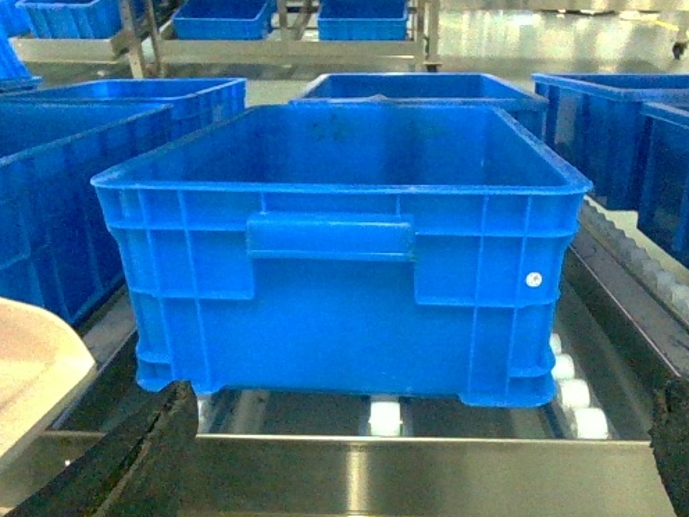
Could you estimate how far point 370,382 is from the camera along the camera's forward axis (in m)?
0.399

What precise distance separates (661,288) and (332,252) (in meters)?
0.438

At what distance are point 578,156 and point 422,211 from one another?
2.265 feet

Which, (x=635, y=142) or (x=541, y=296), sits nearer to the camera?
(x=541, y=296)

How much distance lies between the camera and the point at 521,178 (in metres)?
0.500

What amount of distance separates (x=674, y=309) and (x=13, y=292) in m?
0.611

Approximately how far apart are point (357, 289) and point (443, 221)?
72mm

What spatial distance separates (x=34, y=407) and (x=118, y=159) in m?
0.412

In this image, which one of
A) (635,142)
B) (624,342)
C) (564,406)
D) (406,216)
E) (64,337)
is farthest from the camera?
(635,142)

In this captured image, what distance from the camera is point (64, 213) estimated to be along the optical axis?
1.666 feet

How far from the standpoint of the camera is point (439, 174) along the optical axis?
2.472 ft

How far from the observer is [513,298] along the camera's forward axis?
1.180 ft

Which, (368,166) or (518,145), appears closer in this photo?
(518,145)

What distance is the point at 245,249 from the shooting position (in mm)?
362

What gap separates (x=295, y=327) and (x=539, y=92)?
89.6 centimetres

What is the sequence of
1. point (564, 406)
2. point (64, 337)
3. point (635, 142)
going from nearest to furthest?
point (64, 337)
point (564, 406)
point (635, 142)

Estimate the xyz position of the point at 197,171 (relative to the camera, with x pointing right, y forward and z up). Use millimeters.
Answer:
(-136, 527, 81)

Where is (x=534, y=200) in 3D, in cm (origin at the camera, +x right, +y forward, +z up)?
(11.4, 33.2, 3.5)

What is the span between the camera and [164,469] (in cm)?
8.6

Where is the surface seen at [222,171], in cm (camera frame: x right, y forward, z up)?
(-12.8, 59.7, 9.2)

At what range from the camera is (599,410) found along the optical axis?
1.253 ft

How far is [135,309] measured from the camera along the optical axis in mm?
398

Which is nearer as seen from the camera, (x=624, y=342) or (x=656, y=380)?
(x=656, y=380)
